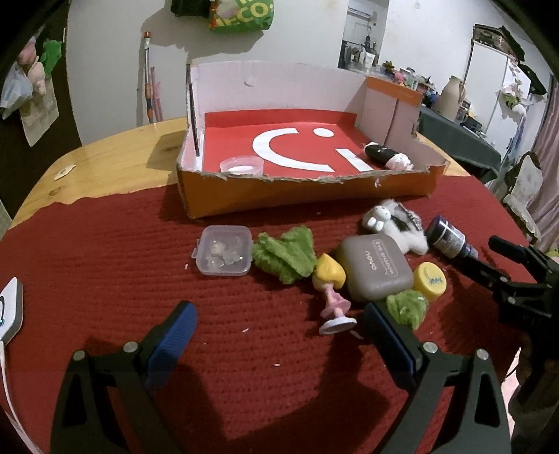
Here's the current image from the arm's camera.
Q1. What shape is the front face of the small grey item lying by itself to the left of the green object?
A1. Square with rounded corners

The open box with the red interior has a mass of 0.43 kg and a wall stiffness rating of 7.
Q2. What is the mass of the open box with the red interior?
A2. The open box has a mass of 0.43 kg.

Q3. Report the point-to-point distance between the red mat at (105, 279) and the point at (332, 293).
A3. 14.5 cm.

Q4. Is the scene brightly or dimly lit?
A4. The scene is brightly lit.

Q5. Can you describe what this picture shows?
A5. A robot's gripper reaches over a table with a dark red covering, where a cluster of small colourful objects sits in front of an open box with a red interior.

